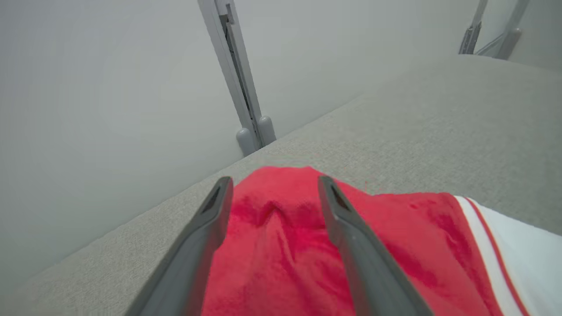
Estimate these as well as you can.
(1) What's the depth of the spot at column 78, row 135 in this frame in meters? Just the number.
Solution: 0.374
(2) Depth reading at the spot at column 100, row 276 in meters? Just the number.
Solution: 0.211
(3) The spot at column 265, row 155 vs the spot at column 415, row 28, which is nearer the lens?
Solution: spot at column 265, row 155
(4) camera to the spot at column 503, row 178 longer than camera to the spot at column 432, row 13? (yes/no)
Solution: no
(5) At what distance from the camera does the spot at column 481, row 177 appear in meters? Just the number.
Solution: 0.214
